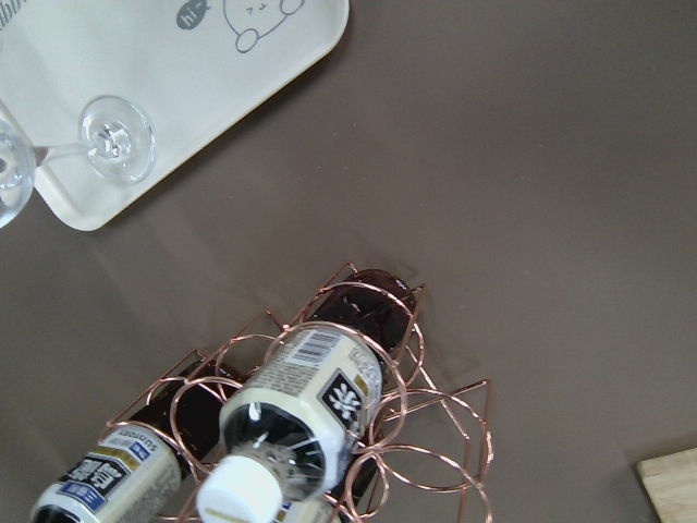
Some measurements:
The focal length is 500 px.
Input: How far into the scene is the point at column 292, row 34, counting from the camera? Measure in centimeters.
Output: 34.3 cm.
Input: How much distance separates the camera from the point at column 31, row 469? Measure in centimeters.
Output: 57.8 cm.
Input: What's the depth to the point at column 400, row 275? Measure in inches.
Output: 15.1 in.
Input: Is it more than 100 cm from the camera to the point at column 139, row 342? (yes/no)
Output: No.
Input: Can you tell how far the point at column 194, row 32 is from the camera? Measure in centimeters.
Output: 35.9 cm.
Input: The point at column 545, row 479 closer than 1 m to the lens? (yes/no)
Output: Yes.
